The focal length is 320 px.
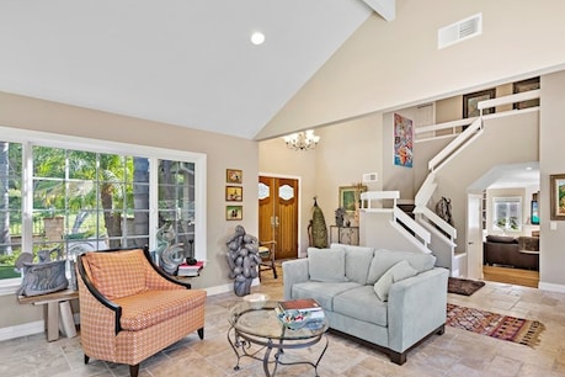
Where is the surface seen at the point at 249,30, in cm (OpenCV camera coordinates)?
(-33, -173, 367)

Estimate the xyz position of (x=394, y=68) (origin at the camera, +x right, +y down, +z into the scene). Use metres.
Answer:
(1.28, -1.34, 3.50)

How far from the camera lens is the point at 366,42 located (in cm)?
385

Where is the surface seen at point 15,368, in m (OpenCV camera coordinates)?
(-2.23, 1.55, 2.95)

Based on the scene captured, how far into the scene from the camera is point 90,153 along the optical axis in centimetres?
427

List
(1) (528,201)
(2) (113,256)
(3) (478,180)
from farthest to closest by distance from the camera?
(1) (528,201) > (3) (478,180) > (2) (113,256)

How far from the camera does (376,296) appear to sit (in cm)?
301

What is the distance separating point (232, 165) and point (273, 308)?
2890 millimetres

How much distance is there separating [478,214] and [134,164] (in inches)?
265

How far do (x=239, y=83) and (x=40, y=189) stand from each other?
8.44 ft

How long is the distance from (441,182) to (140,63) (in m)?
6.10

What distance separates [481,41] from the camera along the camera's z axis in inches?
108

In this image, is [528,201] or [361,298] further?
[528,201]

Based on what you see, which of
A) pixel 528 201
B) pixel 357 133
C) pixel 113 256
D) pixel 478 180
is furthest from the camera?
pixel 528 201

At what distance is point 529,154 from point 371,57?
398 centimetres

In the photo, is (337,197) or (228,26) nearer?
(228,26)

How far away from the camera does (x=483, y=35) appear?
2747 millimetres

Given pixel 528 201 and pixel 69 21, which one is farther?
pixel 528 201

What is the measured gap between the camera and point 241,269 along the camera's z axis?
4929 millimetres

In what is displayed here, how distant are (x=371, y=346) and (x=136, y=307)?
7.03 ft

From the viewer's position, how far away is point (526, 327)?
125 inches

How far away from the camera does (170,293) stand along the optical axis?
3332 mm

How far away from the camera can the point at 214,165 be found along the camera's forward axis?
5.16 metres
